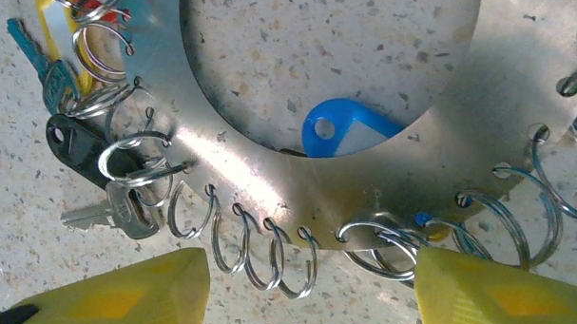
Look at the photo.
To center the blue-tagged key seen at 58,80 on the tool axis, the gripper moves 9.8 centimetres to the left and 2.5 centimetres up.
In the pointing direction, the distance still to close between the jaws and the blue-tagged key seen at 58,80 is 6.9 centimetres.
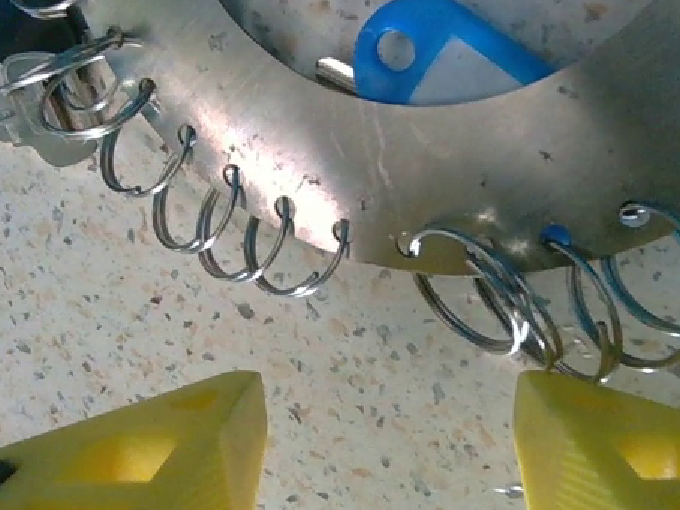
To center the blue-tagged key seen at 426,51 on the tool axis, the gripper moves 0.5 centimetres to the right and 5.1 centimetres up.
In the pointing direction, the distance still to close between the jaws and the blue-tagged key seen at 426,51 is 1.9 centimetres.
